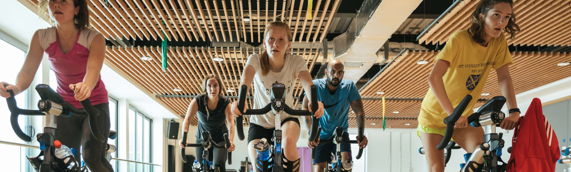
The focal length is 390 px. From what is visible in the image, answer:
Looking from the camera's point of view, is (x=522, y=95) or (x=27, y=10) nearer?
(x=27, y=10)

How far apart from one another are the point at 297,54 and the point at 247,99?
5387 millimetres

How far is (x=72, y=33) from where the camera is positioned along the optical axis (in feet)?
6.84

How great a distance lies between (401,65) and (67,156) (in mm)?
6427

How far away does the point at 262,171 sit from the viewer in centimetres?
207

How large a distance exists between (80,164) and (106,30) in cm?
375

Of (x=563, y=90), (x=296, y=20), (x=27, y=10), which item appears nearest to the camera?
(x=27, y=10)

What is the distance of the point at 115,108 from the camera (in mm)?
9898

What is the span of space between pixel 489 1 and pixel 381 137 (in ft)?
55.2

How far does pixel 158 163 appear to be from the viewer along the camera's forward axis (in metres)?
13.2

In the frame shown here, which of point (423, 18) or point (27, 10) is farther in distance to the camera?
point (423, 18)

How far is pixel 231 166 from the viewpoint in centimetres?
1806

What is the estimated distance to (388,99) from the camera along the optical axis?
417 inches

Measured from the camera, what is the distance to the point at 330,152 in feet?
11.3

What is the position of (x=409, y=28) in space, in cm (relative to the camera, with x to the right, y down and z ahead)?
(238, -110, 751)

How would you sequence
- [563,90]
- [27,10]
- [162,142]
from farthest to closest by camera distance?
[162,142] > [563,90] > [27,10]

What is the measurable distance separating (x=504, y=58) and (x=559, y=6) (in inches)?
131

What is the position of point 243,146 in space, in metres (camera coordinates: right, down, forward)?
(-1.94, 2.75, 18.00)

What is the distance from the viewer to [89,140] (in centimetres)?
207

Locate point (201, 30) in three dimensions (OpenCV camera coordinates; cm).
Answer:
(-122, -80, 567)

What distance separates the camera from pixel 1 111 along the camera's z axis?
4.93m

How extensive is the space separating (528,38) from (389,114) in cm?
773

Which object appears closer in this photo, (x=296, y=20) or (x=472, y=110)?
(x=472, y=110)
